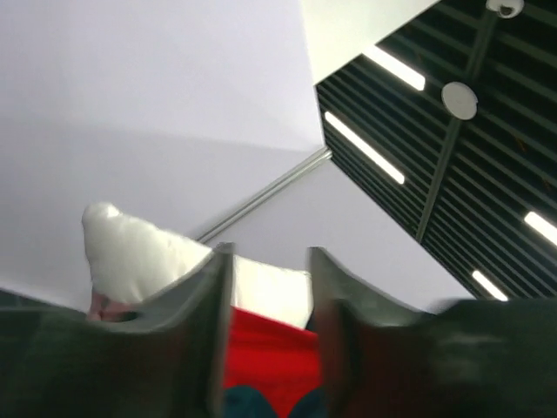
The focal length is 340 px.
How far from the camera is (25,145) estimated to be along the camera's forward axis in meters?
0.62

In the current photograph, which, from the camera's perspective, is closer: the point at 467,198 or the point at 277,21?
the point at 277,21

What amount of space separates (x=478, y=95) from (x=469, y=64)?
0.16m

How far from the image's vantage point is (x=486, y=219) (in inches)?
86.35

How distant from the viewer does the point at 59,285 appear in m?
0.90

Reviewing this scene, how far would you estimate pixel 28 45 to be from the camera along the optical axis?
525mm

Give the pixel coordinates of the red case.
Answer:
[261,357]

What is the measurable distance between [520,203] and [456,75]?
795 millimetres

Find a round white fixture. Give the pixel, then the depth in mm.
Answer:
(459, 100), 1729 mm

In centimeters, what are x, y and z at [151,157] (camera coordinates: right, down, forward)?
(-29.7, -12.5, 79.5)

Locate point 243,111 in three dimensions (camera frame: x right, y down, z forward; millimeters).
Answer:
(-90, -247, 855)

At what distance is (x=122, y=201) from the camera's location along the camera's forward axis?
0.83m

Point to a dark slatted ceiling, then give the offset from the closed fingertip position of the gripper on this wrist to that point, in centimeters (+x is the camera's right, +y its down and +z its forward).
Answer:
(487, 200), offset (128.1, -8.0, 192.7)

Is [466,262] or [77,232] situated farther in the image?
[466,262]

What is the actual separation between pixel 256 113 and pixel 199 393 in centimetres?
85.7

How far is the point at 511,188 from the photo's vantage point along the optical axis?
1.87 metres

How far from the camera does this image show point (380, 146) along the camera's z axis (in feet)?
8.96

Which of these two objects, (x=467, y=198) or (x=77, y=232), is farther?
(x=467, y=198)

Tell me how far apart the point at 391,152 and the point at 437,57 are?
96.1 cm

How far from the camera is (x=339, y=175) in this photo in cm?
109.1

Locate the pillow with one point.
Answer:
(130,252)
